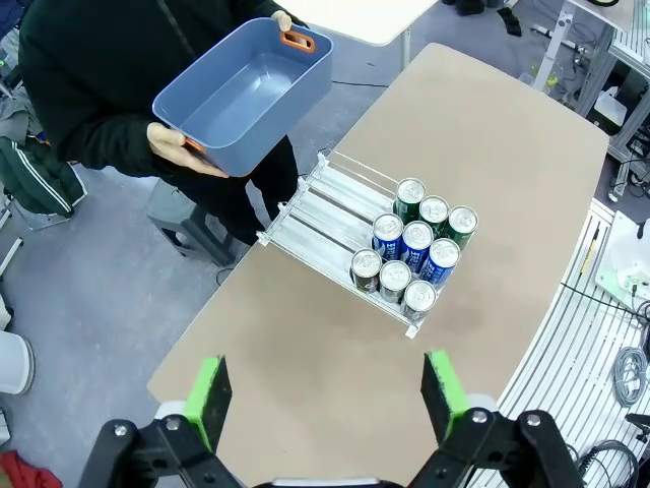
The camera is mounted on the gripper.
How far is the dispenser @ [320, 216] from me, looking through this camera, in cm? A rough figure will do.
About 78cm

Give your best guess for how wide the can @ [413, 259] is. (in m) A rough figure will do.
About 0.04m

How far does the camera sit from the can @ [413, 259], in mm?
About 613mm

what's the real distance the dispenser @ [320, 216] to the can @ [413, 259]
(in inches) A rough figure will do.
About 10in

